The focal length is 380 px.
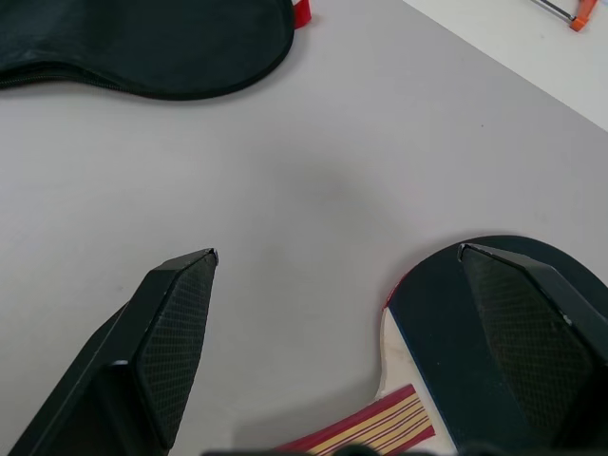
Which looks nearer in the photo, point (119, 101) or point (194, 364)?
point (194, 364)

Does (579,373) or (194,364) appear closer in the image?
(579,373)

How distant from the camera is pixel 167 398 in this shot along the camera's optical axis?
2.77 inches

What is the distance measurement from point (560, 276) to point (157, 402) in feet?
0.26

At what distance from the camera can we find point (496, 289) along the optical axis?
3.42 inches

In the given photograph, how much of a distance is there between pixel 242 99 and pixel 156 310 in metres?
0.23

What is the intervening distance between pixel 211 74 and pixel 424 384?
23.5cm

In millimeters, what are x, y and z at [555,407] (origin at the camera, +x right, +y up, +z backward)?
(46, -32, -66)

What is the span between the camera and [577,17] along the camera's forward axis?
40.4 cm

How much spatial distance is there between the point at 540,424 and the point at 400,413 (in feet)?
0.39

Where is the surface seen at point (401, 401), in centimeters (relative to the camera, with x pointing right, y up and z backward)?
(5.0, -8.3, -18.0)

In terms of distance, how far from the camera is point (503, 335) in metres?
0.08

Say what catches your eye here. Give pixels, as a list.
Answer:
- paddle (456, 313)

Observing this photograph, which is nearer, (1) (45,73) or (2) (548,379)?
(2) (548,379)

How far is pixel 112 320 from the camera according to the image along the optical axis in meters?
0.07

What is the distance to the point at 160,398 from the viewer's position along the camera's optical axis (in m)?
0.07

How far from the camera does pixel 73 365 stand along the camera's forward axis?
6.1 cm

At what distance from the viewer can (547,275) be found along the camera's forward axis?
7.5cm
